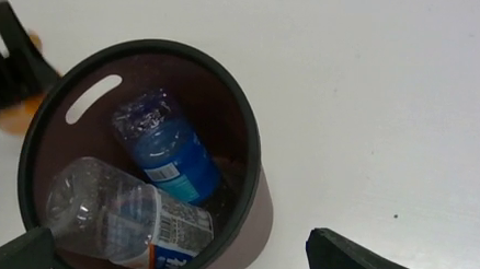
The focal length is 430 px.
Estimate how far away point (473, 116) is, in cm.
48.5
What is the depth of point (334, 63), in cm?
55.0
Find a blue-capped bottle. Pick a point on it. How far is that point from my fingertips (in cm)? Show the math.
Where the fingertips would meet: at (178, 238), depth ≈ 14.9 cm
Blue-capped bottle: at (152, 127), depth ≈ 38.0 cm
Ahead = object depth − fingertip depth = 38.0 − 14.9 = 23.1 cm
Right of the fingertips ≈ -2.7 cm
Down from the fingertips ≈ -6.4 cm
Straight-line distance = √(ahead² + right² + down²) = √(23.1² + (-2.7)² + (-6.4)²) = 24.1 cm
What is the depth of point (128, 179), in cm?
34.4
